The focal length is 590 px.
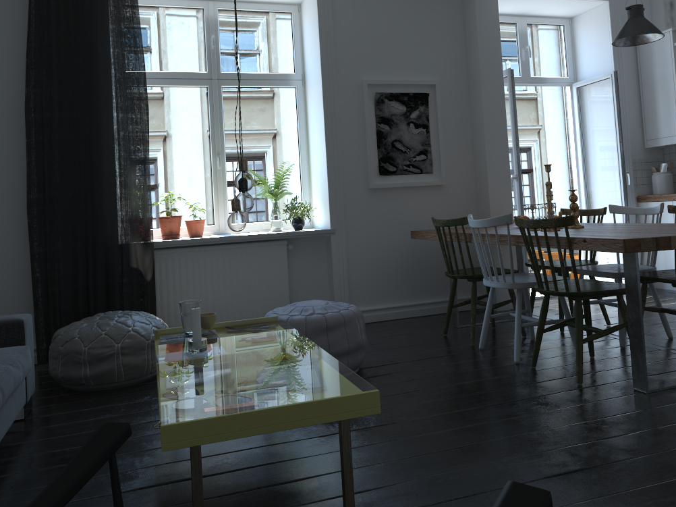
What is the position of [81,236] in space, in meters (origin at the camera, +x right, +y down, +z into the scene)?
(-1.74, -0.12, 4.05)

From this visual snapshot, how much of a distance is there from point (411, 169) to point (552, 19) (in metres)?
2.47

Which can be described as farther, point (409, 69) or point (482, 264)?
point (409, 69)

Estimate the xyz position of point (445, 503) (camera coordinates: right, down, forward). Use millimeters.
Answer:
(332, 762, 1936)

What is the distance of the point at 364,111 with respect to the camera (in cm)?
474

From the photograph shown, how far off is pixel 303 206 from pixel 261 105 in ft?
3.27

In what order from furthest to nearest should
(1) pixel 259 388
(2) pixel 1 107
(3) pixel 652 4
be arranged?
(1) pixel 259 388
(3) pixel 652 4
(2) pixel 1 107

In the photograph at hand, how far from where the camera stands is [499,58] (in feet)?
16.1

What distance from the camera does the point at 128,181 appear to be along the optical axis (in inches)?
163

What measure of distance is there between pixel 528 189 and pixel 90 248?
42.6 ft

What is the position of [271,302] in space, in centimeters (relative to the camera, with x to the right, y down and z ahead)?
(-51, 37, 464)

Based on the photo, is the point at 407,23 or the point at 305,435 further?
the point at 407,23

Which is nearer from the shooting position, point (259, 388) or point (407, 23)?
point (407, 23)

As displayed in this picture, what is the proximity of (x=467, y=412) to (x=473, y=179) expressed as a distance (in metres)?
2.81

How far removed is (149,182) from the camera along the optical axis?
4189 millimetres

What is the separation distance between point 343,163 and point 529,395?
246cm

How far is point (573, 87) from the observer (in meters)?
5.96

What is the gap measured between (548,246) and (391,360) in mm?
1182

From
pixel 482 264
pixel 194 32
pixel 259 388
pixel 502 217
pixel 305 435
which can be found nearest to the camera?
pixel 305 435

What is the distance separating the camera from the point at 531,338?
3.93m

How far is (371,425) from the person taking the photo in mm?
2628

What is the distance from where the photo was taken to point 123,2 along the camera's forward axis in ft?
13.2

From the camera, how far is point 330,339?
3277mm
